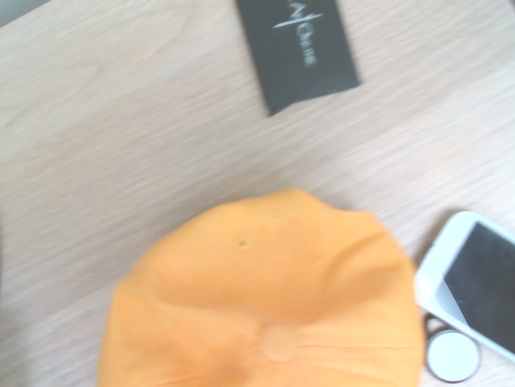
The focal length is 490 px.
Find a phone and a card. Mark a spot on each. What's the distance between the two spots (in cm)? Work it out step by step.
Phone: pixel (475, 285), depth ≈ 29.7 cm
Card: pixel (296, 49), depth ≈ 29.8 cm
Offset in the image plane ≈ 17.9 cm
Depth offset = 29.8 - 29.7 = 0.1 cm
Total distance = sqrt(offset in the image plane^2 + depth offset^2) = sqrt(17.9^2 + 0.1^2) = 17.9 cm
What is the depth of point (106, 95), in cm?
30.3
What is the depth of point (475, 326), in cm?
29.7
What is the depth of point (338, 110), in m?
0.30
